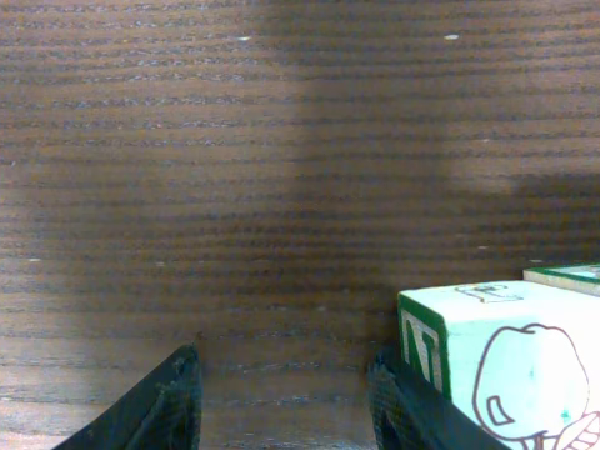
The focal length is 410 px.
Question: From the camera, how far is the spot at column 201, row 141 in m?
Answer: roughly 0.097 m

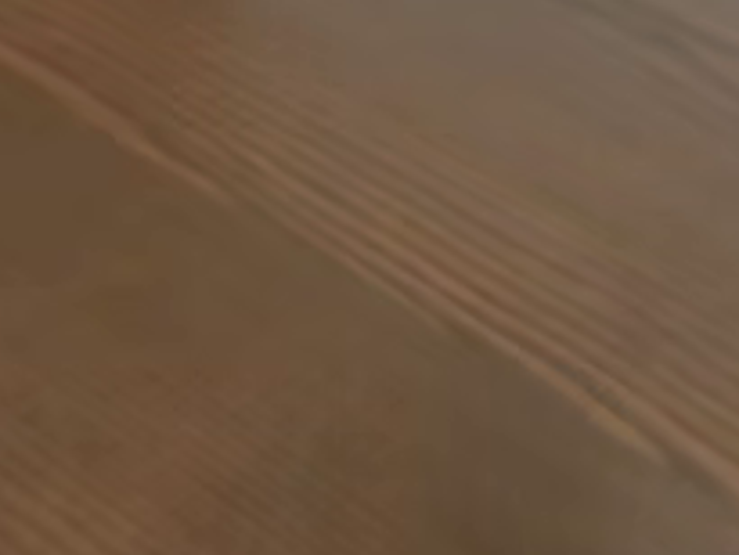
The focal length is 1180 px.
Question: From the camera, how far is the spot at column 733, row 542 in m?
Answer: roughly 0.304 m

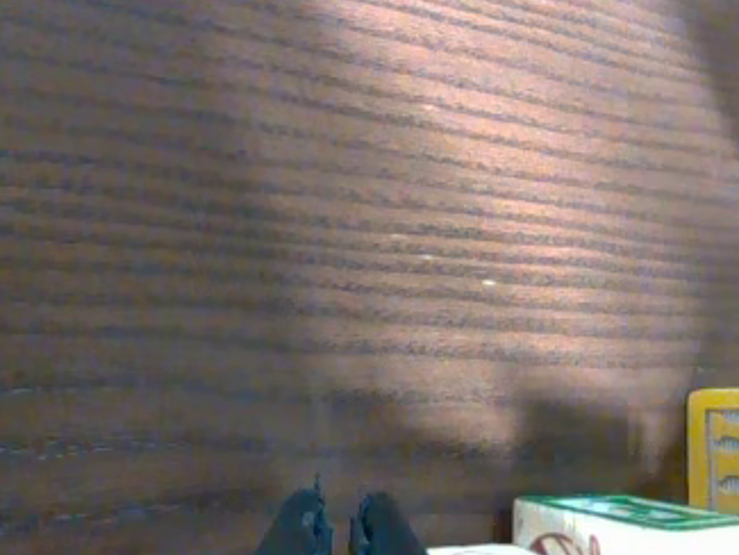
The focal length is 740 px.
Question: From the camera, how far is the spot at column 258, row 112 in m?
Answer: roughly 0.109 m

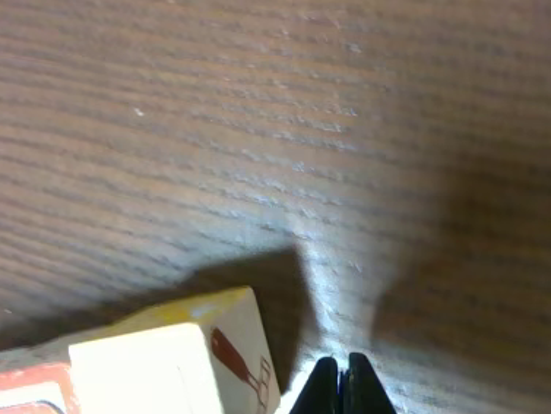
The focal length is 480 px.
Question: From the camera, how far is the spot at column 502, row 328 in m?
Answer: roughly 0.100 m

